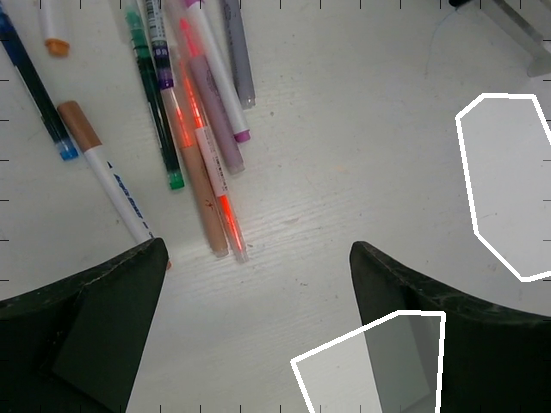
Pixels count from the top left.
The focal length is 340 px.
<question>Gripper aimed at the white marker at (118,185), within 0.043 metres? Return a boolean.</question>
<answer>False</answer>
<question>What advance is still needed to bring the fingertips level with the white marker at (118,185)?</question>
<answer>Approx. 0.070 metres.</answer>
